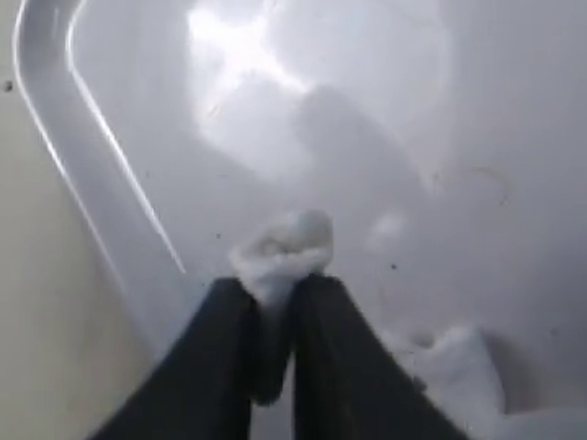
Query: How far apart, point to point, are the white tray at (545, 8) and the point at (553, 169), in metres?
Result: roughly 0.031 metres
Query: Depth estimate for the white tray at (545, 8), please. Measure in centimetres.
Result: roughly 15.6 centimetres
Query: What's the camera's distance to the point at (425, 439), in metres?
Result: roughly 0.079 metres
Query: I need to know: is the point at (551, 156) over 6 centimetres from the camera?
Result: yep
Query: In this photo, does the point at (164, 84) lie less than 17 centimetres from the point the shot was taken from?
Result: nope
